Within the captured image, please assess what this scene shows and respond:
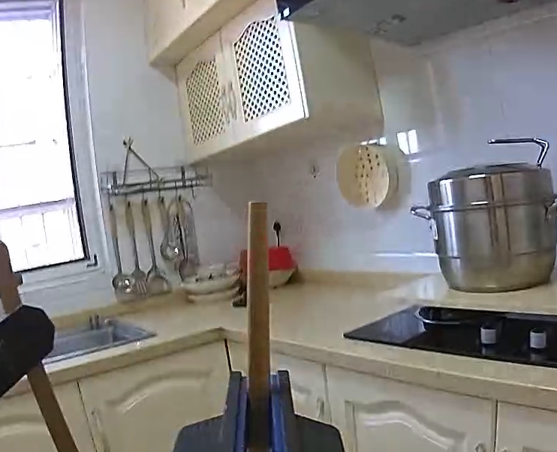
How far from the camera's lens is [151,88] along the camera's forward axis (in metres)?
1.79

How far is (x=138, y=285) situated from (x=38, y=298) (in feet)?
1.27

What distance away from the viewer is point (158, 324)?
1377 mm

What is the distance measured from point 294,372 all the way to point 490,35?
102.0 cm

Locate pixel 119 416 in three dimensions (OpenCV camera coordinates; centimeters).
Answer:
(-40.2, 47.8, 105.6)

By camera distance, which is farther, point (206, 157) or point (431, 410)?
point (206, 157)

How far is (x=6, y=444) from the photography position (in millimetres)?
865

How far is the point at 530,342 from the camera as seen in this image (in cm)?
70.0

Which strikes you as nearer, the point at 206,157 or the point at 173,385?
the point at 173,385

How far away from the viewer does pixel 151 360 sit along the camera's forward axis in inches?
44.48

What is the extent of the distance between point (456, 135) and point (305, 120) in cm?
44.1

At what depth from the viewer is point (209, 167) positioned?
1.91 metres

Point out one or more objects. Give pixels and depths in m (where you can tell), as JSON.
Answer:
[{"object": "cream counter", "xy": [331, 322]}, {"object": "black hob", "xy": [541, 338], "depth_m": 0.651}, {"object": "steel steamer pot", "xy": [492, 226], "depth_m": 0.828}, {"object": "lighter wooden chopstick", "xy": [259, 374], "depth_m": 0.115}, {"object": "wall rack", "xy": [165, 184], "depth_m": 1.792}]

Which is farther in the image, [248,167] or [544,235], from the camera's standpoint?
[248,167]

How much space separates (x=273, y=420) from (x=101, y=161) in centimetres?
172.4

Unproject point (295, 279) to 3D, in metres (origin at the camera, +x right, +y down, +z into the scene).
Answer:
(0.069, 0.219, 1.883)

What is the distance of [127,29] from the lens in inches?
68.63

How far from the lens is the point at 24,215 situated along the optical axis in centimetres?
158.3
